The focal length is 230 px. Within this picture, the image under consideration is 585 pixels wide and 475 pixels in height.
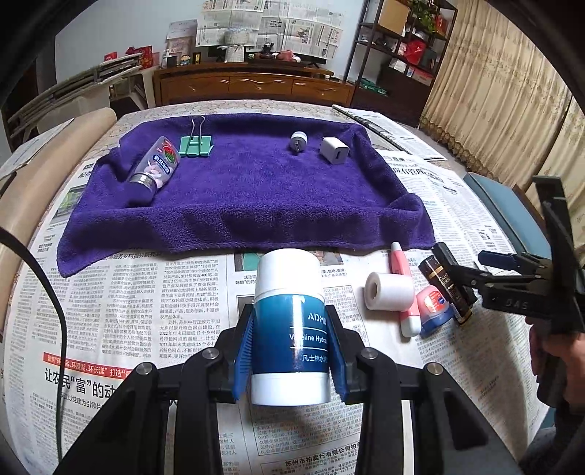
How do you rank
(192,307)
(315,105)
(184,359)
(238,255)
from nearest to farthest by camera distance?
(184,359), (192,307), (238,255), (315,105)

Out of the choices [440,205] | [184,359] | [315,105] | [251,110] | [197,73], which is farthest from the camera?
[197,73]

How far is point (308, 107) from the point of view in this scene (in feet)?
1.44

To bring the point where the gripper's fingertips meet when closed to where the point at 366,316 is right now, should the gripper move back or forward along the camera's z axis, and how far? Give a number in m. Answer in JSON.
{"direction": "forward", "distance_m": 0.024}

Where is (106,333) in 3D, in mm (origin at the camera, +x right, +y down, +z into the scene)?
(-128, 56, 112)

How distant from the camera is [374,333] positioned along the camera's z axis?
0.482ft

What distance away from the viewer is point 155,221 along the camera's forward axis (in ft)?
0.45

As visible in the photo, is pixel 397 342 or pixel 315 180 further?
pixel 315 180

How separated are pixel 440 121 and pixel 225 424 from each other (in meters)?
2.92

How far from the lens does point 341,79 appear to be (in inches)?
67.14

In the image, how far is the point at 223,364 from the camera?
0.07m

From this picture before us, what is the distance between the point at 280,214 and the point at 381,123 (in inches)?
19.63

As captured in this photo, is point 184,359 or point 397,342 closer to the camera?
point 184,359

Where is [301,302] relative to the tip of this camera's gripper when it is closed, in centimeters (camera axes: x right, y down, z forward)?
(0.6, -1.5, -3.9)

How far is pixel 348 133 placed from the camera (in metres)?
0.29

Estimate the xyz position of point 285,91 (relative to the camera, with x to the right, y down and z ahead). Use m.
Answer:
(-0.031, -1.424, 1.597)

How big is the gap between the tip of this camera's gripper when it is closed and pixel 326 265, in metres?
0.06

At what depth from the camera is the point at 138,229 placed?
0.454 feet

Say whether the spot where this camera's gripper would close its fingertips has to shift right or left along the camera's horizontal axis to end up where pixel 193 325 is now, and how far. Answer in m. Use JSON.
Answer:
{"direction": "left", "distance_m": 0.062}

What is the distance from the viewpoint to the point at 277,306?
0.09 meters

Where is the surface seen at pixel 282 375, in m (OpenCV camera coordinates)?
(-0.002, 0.045, 0.076)

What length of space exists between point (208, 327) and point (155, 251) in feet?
0.26

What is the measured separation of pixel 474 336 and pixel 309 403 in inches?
7.61

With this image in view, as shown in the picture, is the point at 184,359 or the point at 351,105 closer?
the point at 184,359

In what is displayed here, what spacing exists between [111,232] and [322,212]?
16.7cm

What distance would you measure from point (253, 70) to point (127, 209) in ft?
6.54

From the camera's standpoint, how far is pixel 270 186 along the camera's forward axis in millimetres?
219
